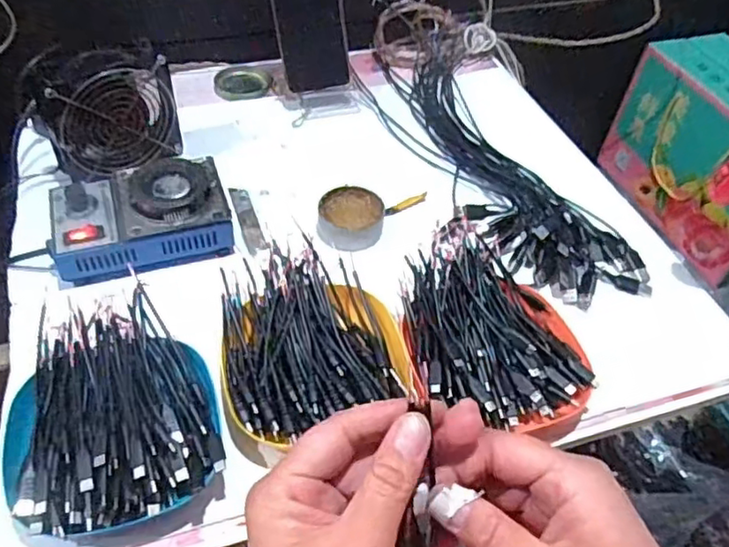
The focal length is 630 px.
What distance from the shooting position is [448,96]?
2.528 feet

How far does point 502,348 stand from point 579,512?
0.768ft

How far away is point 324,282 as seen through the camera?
51.4 centimetres

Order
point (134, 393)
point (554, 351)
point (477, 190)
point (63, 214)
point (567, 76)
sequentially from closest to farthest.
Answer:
point (134, 393), point (554, 351), point (63, 214), point (477, 190), point (567, 76)

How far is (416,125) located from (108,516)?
1.711 ft

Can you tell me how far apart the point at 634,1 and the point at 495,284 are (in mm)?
652

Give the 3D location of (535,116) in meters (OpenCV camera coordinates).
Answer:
(0.207, -0.191, 0.764)

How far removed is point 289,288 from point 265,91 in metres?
0.351

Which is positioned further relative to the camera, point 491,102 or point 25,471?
point 491,102

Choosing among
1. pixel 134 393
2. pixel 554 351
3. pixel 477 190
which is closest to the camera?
pixel 134 393

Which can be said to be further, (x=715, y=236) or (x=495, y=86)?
(x=715, y=236)

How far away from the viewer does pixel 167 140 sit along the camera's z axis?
655mm

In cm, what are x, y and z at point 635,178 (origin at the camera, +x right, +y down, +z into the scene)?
(46.3, -16.2, 107.9)

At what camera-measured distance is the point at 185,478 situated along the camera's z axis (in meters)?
0.416

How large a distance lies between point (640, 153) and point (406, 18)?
0.496m

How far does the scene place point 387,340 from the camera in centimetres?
50.1

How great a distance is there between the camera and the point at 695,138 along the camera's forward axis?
949 mm

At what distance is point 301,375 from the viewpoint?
18.37 inches

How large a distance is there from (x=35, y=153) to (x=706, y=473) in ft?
2.941

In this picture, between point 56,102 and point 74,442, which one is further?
point 56,102

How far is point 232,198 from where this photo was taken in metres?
0.637

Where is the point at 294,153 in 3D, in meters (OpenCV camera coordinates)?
(-0.077, -0.132, 0.688)

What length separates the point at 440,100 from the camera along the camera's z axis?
769 millimetres
